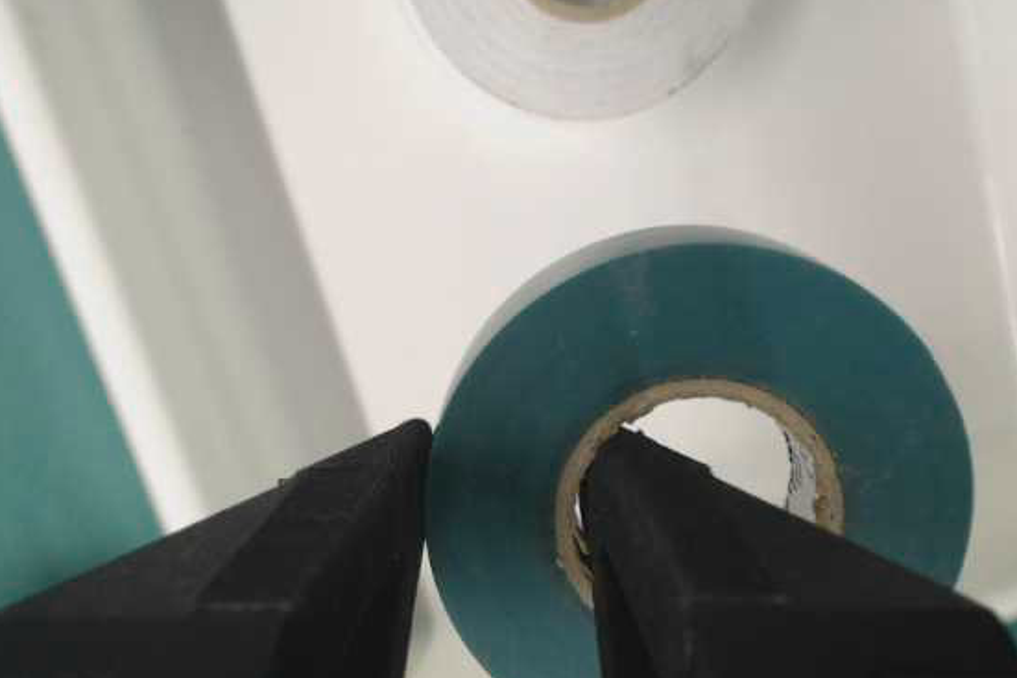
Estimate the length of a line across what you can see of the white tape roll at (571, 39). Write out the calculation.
Actual size ~ 6.0 cm
Opposite edges: (434, 39), (728, 39)
Apparent size = 728 - 434 = 294 px
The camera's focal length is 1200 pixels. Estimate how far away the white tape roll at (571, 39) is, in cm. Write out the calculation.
Depth = focal length * actual size / apparent size = 1200 * 6.0 / 294 = 24.5 cm
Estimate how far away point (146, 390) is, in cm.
22.6
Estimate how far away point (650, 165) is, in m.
0.268
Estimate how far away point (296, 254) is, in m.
0.261
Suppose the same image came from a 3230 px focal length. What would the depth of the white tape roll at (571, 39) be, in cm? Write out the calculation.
Depth = focal length * actual size / apparent size = 3230 * 6.0 / 294 = 65.9 cm
